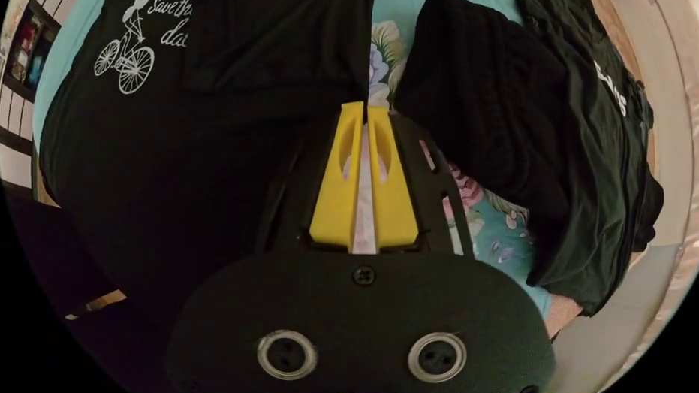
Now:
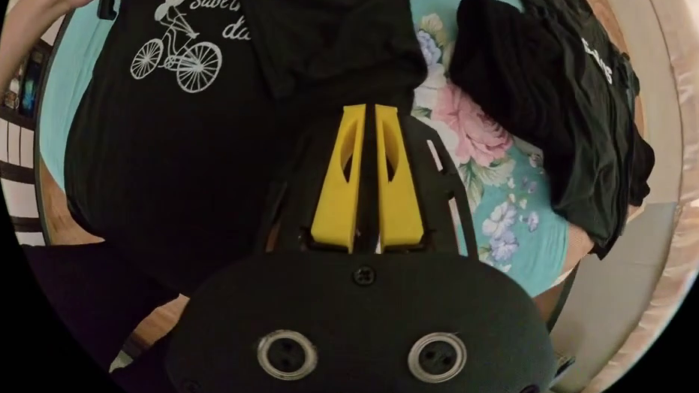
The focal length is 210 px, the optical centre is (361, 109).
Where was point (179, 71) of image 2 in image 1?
[121, 73]
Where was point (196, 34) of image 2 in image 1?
[143, 38]
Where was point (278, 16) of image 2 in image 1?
[209, 23]
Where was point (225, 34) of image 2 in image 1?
[163, 39]
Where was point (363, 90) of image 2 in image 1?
[270, 110]
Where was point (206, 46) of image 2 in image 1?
[146, 51]
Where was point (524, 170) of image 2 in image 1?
[496, 233]
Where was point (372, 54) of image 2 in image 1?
[292, 67]
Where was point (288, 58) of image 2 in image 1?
[205, 68]
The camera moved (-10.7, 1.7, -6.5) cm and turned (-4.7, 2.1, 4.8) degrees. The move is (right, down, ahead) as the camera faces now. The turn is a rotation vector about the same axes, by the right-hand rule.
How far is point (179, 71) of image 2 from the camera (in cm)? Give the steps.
In image 1: (121, 73)
Lens distortion: too large to triangulate
Depth by eye ≈ 23.9 cm
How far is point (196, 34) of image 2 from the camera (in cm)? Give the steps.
In image 1: (143, 38)
Lens distortion: too large to triangulate
Depth by eye ≈ 25.8 cm
